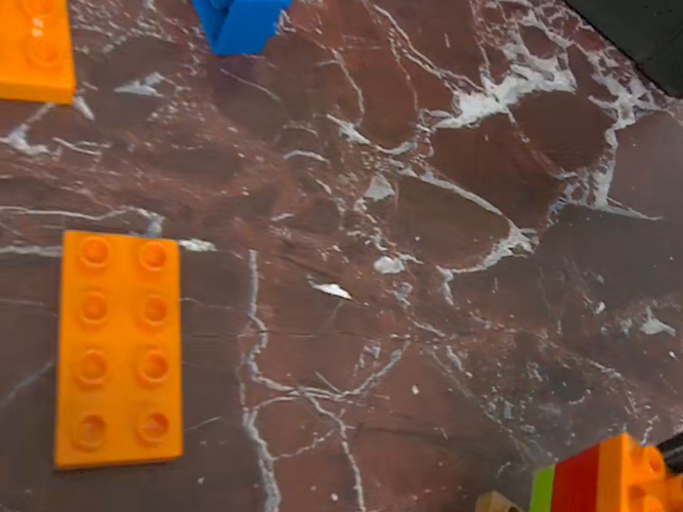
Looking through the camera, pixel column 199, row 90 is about 24.0 cm away.
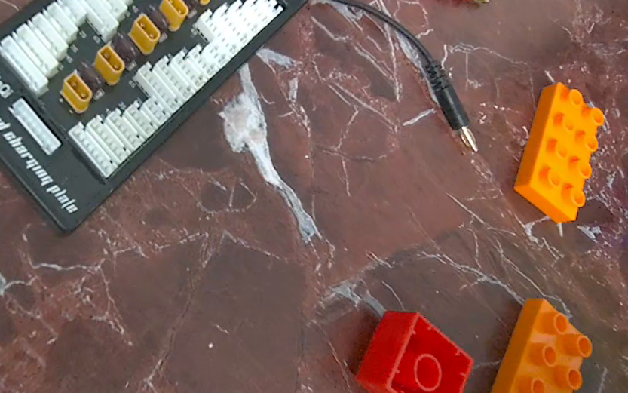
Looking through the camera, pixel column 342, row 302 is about 23.1 cm away.
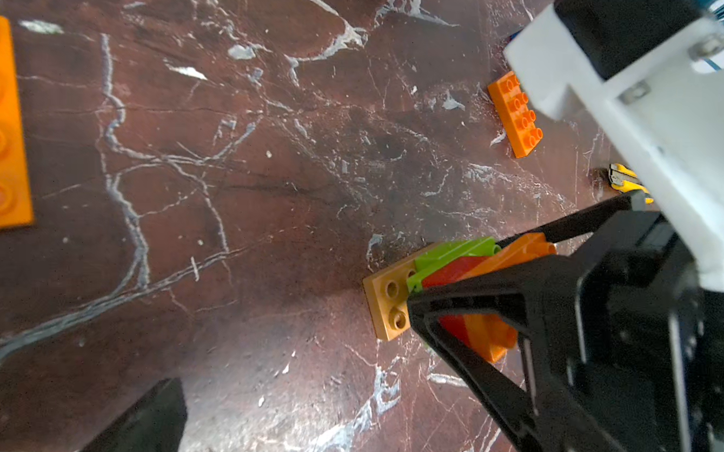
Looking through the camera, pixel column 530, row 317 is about 10.6 cm away.
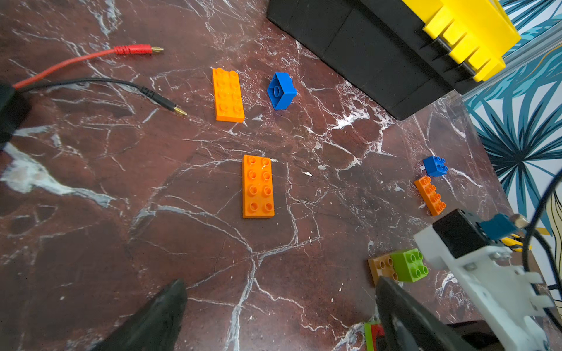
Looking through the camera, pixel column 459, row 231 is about 15.6 cm away.
